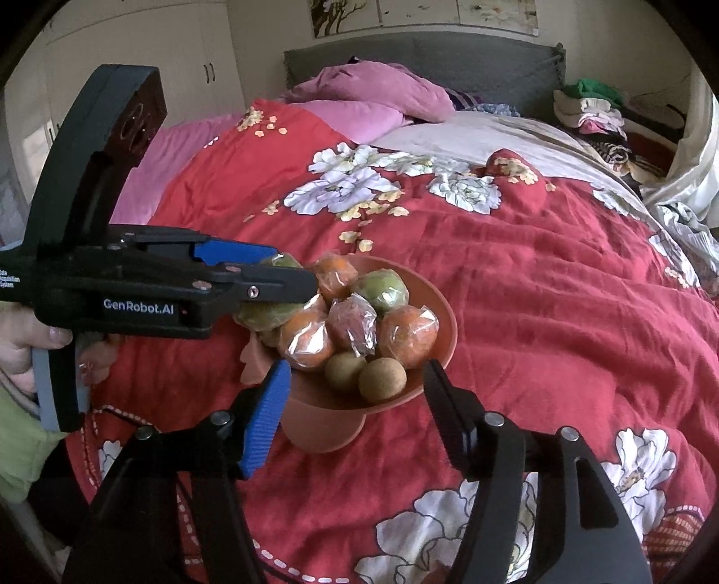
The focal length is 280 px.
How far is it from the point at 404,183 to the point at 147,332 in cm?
37.0

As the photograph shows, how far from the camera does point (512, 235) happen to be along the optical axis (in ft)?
0.783

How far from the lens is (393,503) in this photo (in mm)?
110

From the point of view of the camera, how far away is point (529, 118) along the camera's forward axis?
3.848 ft

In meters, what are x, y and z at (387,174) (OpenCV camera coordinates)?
(0.049, -0.193, 0.404)

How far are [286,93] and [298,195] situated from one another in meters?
0.842

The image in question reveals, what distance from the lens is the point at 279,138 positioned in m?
0.434

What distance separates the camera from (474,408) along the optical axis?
7.9 centimetres

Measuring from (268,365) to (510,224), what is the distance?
25.9 centimetres

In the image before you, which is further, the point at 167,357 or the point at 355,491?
the point at 167,357

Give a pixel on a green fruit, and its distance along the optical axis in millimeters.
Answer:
[384,288], 182 millimeters

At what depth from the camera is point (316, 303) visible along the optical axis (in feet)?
0.622

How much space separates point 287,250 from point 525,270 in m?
0.233

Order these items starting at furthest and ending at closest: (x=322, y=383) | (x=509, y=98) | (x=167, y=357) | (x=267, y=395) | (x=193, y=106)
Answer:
(x=193, y=106), (x=509, y=98), (x=167, y=357), (x=322, y=383), (x=267, y=395)

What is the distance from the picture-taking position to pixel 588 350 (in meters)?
0.139

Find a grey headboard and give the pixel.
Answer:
(427, 63)

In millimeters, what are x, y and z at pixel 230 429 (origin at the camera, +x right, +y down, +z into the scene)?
(-37, 40, 69)

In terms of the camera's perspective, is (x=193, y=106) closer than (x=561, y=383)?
No

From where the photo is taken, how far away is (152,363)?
0.195 metres
